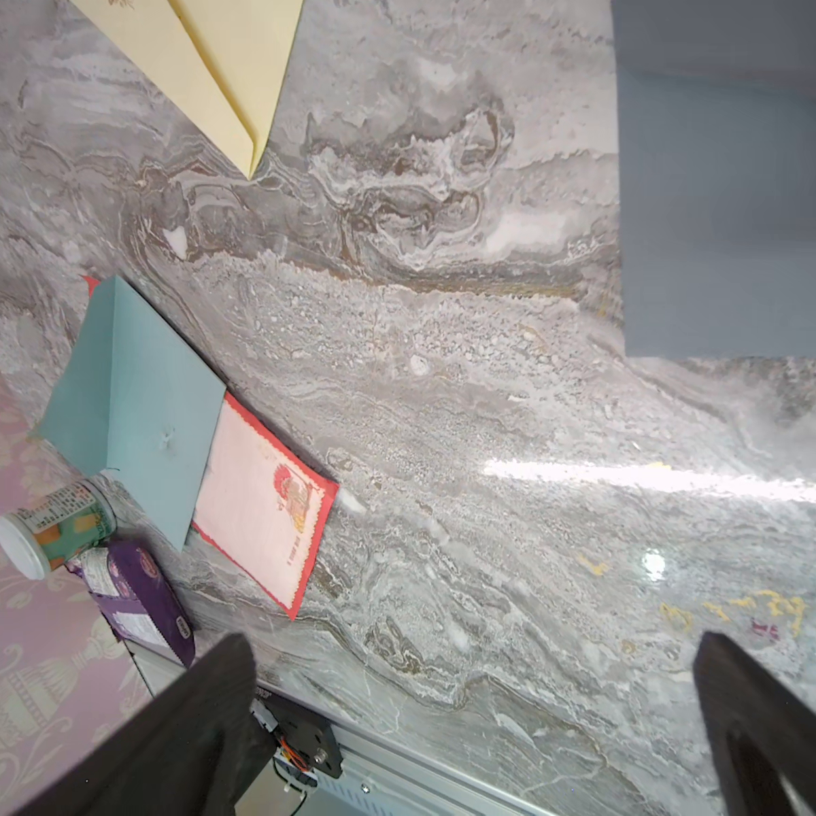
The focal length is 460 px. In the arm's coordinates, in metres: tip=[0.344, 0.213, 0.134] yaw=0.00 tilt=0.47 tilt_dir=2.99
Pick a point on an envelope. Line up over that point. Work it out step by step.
Envelope: at (213, 49)
Spot straight below the gripper: (601, 422)
Gap right in the picture ≈ -0.197 m
Gap up in the picture ≈ 0.143 m
Picture right, in the arm's axes = (cos(yaw), sin(yaw)) = (cos(0.00), sin(0.00)) = (1.000, 0.000)
Picture up, in the arm's axes = (-sin(yaw), cos(yaw)) = (0.000, 1.000)
Move = gap right × picture right + gap up × picture up = -0.197 × (1.000, 0.000) + 0.143 × (0.000, 1.000) = (-0.197, 0.143) m
Target = tip + move = (0.344, 0.213) + (-0.197, 0.143) = (0.147, 0.356) m
Length of the move = √((-0.197)² + 0.143²) = 0.243 m
Lined up already (within 0.02 m)? 0.243 ≥ 0.02, so no
